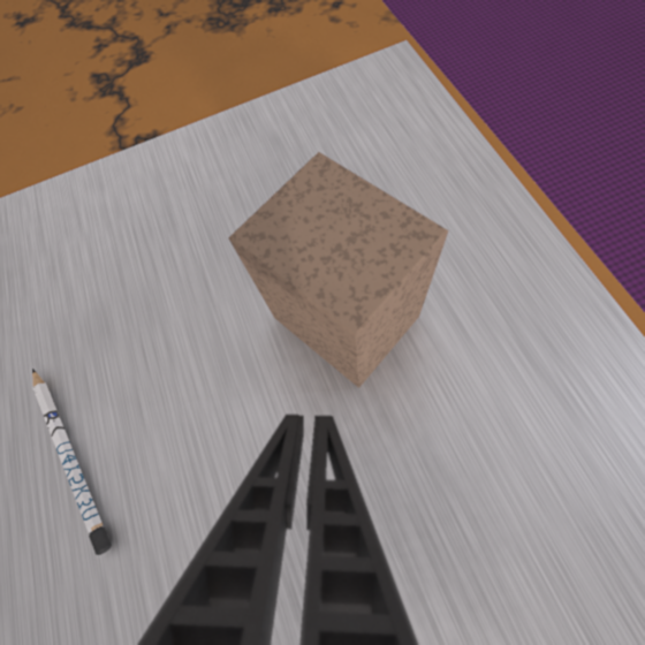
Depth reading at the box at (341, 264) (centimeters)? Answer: 14.4 cm
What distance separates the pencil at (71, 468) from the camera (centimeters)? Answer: 20.7 cm
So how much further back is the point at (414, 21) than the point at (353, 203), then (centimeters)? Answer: 144.8 cm
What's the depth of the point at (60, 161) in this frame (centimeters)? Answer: 30.2 cm
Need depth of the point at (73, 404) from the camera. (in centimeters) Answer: 22.7 cm
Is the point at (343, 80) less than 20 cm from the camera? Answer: no
